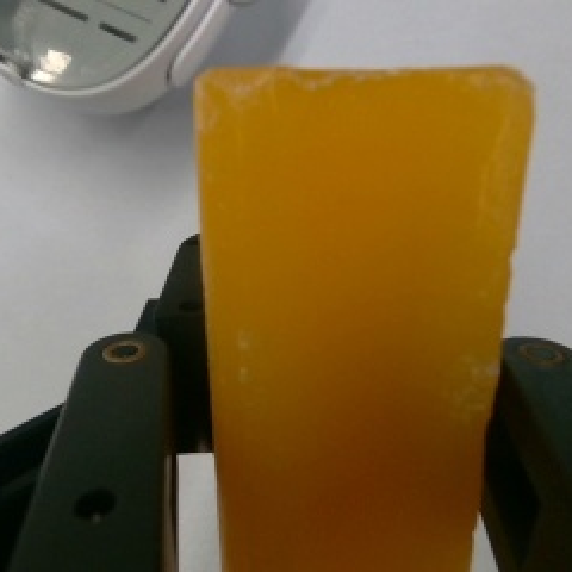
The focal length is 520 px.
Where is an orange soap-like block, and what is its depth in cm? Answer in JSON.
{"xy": [363, 163], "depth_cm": 6.2}
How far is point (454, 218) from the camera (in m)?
0.06
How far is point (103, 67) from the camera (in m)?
0.17
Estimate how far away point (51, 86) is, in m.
0.17
